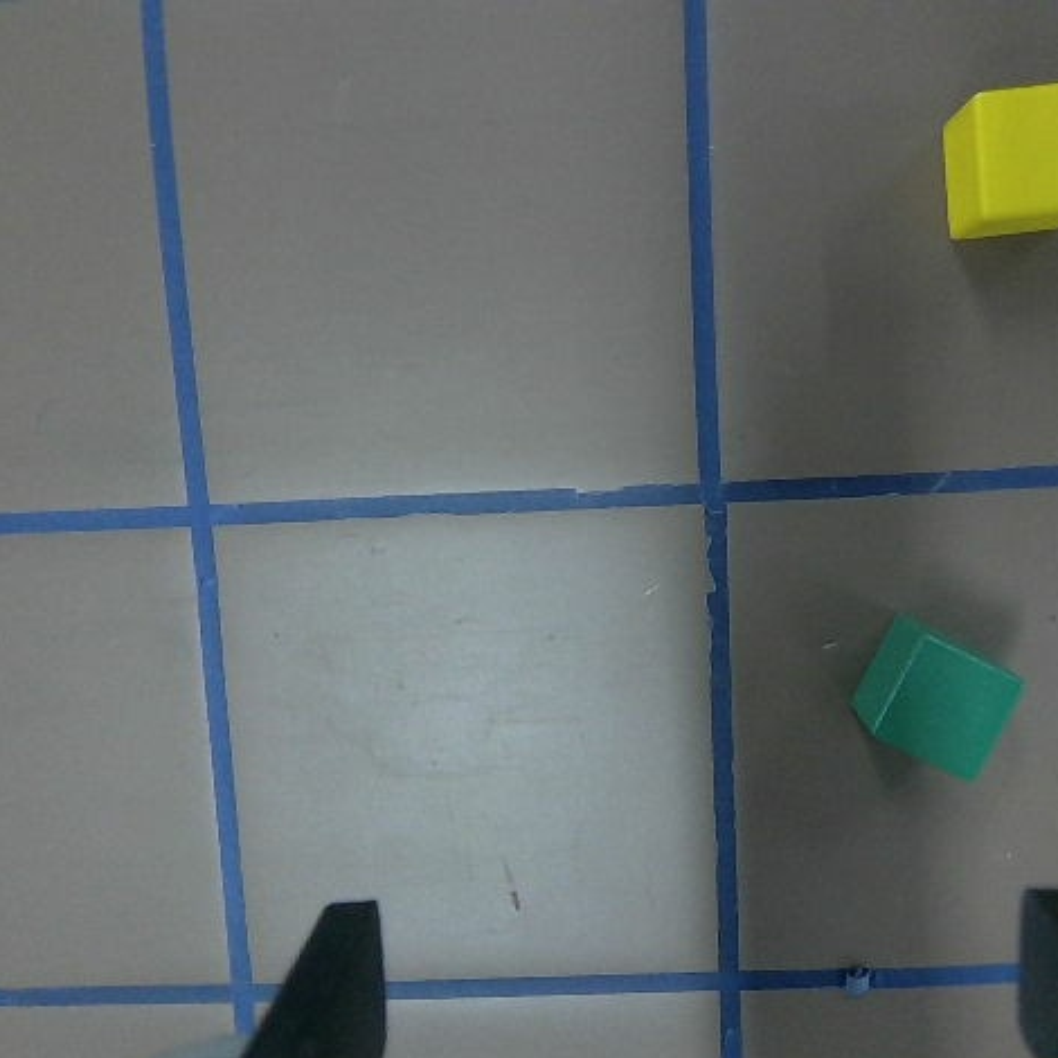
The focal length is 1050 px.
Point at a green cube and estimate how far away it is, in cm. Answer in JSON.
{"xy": [933, 698], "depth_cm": 44.1}
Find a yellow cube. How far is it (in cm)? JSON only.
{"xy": [1023, 145], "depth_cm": 41.1}
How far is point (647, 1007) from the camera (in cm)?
52.4
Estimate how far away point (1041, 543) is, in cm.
48.3
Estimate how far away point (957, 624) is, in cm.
49.0
